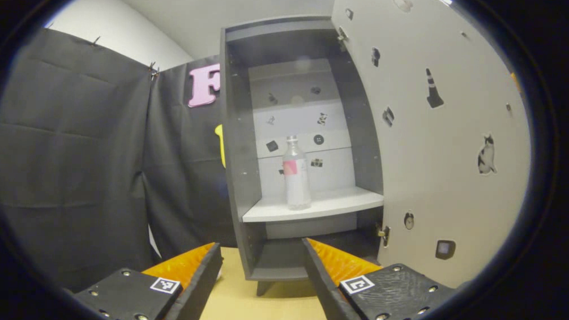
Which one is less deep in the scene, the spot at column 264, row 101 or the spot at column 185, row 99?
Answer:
the spot at column 264, row 101
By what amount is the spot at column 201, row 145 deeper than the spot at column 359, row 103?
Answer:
45.8 cm
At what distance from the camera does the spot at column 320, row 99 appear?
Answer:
75.9 cm
